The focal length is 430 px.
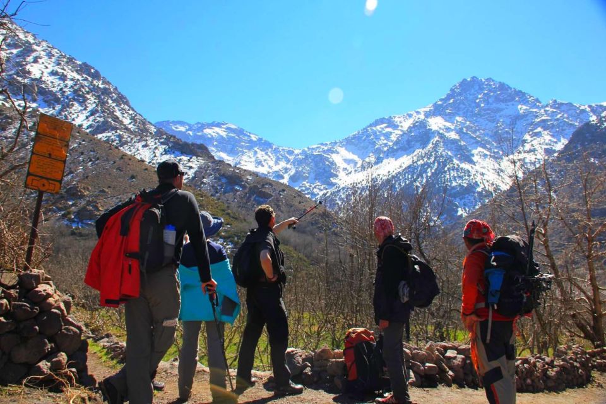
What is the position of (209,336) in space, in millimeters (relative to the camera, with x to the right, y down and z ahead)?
(-991, 1434, 4523)

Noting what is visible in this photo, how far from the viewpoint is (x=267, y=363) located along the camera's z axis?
9.63 metres

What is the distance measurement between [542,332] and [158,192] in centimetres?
1177

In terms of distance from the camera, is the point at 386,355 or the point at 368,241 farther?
the point at 368,241

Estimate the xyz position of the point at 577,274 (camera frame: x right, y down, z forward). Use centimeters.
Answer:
(876, 233, 1358)

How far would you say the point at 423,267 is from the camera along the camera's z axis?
4.23 m

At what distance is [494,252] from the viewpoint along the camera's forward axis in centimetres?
385

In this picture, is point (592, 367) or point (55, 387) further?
point (592, 367)

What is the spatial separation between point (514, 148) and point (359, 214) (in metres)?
5.26

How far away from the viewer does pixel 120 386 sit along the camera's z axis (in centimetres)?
350

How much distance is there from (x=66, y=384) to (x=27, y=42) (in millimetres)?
5323

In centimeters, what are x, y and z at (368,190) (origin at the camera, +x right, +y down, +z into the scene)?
(229, -41, 1491)

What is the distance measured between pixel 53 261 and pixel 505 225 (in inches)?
806

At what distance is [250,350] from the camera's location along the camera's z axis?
4758mm

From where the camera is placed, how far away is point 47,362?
4238 millimetres

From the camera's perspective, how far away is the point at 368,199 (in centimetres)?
1461

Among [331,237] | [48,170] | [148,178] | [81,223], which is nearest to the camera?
[48,170]

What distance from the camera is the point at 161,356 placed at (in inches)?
139

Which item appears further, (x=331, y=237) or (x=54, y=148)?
(x=331, y=237)

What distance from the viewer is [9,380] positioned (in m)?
4.06

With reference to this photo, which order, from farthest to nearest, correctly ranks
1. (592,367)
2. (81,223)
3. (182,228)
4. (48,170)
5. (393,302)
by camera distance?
(81,223), (592,367), (48,170), (393,302), (182,228)

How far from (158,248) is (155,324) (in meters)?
0.64

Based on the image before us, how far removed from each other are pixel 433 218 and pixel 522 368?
8.85 meters
